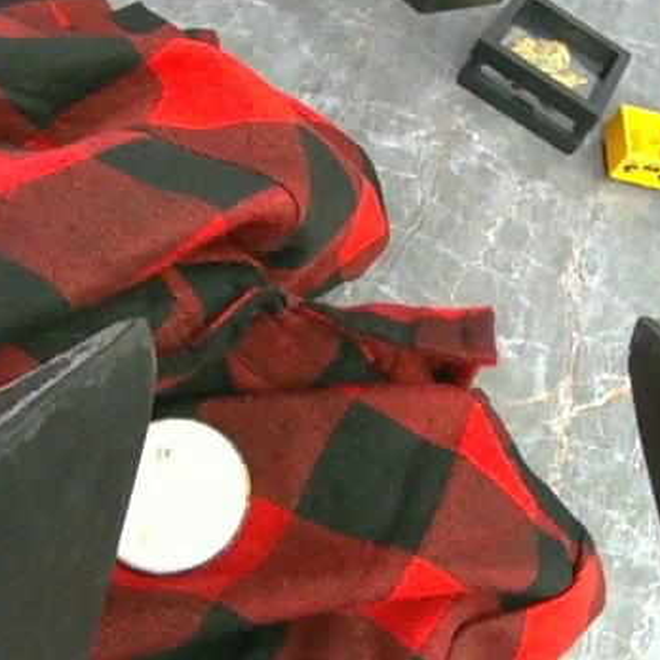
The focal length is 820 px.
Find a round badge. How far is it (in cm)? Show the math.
Location: (191, 491)
Endpoints: (171, 573), (208, 426)
Size in pixels = √((208 − 171)² + (573 − 426)²) = 152 px
Physical size ≈ 4.0 cm
Distance = focal length × physical size ÷ size in pixels = 820 × 4.0 ÷ 152 = 21.6 cm
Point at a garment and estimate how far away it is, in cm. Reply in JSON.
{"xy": [44, 177], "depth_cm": 17.8}
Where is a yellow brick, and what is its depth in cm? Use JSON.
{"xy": [643, 151], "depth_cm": 39.9}
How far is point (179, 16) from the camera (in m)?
0.379
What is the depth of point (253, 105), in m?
0.226
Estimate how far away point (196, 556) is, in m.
0.221
